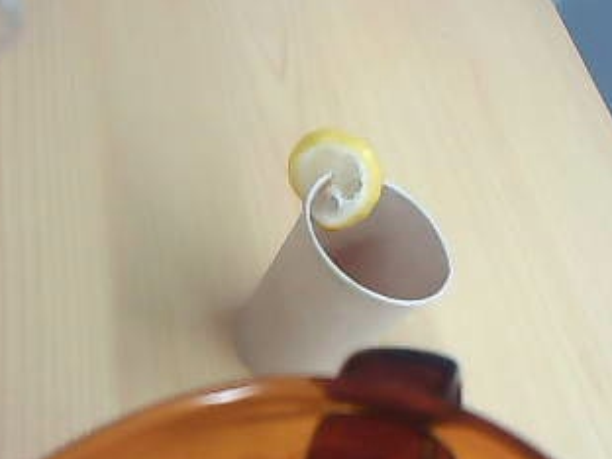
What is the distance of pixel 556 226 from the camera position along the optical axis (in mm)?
657

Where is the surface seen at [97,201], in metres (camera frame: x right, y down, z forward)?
(-0.099, -0.013, 0.449)

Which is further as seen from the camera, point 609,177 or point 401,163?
point 609,177

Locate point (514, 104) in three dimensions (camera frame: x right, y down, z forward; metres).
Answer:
(0.177, -0.107, 0.750)

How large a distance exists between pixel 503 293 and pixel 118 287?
26.0 centimetres

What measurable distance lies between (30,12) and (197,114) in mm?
100

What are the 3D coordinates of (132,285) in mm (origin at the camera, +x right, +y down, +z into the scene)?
(-80, 26, 427)

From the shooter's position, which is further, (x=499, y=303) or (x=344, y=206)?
(x=499, y=303)

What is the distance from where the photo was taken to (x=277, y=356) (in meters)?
0.410

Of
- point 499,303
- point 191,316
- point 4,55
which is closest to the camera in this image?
point 191,316

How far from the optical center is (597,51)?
2375 millimetres

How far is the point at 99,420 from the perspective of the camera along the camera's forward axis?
37.3cm

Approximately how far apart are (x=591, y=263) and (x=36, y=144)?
399 millimetres

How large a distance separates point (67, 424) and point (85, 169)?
0.142 m

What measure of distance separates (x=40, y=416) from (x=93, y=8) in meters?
0.269

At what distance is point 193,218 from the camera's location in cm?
47.4

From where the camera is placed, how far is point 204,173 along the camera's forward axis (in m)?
0.499

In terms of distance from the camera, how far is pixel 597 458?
0.513 metres

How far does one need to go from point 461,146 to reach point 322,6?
0.148 meters

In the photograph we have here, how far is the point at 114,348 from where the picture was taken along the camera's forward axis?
400 millimetres

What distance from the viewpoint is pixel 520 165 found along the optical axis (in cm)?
68.7

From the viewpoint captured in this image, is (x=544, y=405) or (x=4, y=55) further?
(x=544, y=405)

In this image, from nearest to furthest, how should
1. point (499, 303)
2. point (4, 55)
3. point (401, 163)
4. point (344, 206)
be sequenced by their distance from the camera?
point (344, 206)
point (4, 55)
point (499, 303)
point (401, 163)
